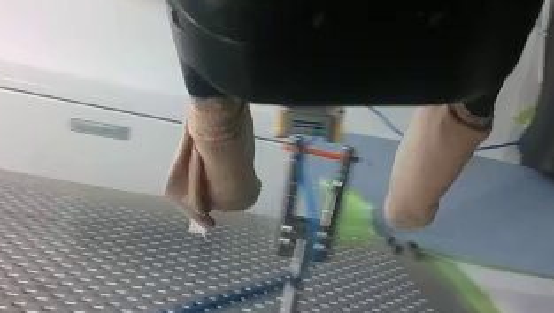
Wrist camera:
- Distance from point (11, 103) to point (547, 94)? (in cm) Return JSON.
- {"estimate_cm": 118.0}
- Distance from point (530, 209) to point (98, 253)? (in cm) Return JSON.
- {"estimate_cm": 82.0}
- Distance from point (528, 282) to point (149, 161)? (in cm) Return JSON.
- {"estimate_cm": 75.4}
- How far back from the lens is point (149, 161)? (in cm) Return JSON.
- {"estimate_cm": 112.7}
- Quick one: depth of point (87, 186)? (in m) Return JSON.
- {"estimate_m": 0.670}
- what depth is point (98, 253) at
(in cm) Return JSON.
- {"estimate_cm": 49.8}
